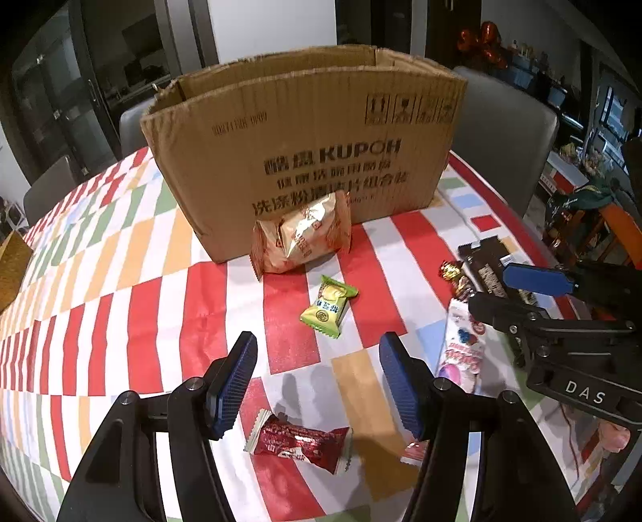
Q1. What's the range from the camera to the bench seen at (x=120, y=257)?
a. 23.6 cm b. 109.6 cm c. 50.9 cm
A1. a

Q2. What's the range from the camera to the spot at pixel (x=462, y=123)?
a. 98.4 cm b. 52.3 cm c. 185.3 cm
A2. b

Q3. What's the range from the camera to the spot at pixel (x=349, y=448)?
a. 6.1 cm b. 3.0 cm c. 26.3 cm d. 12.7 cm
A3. d

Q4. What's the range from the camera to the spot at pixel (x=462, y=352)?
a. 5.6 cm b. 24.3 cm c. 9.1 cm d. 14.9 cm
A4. d

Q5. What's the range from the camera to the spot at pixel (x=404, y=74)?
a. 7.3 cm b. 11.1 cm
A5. b

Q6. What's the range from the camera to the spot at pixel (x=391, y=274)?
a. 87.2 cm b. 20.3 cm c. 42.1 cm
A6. b

